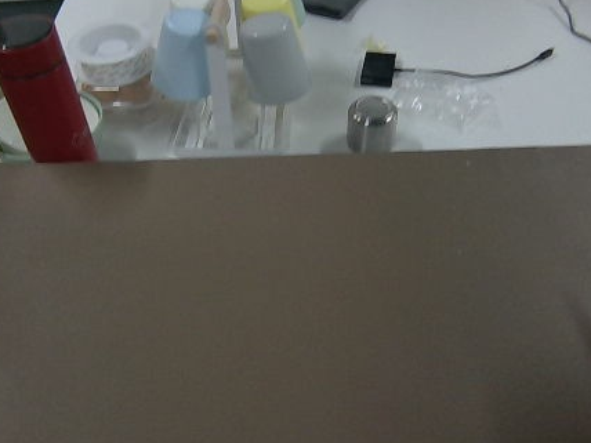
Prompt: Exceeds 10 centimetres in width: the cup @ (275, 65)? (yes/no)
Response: No

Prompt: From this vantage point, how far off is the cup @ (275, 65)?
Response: 67.9 centimetres

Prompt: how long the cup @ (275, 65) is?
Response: 9.4 centimetres

